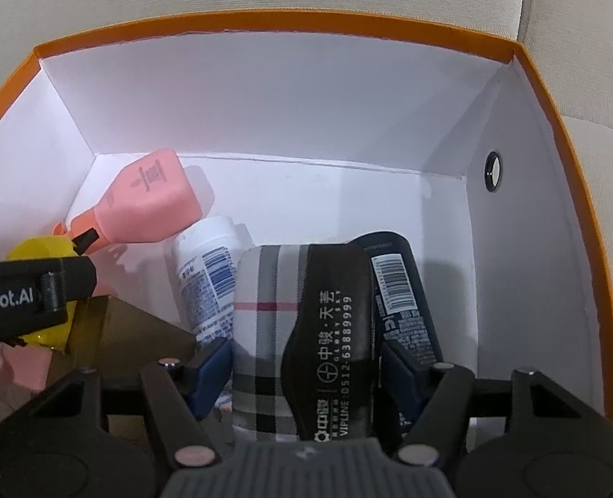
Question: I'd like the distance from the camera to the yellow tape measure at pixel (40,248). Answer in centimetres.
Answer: 14.0 cm.

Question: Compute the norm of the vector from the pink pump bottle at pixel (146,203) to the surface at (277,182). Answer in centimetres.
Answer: I get 8.3 cm.

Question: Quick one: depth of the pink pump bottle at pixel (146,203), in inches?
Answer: Approximately 7.4 in.

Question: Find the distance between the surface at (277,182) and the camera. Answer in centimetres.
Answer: 23.3 cm, roughly.

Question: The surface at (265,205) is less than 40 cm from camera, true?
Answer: yep

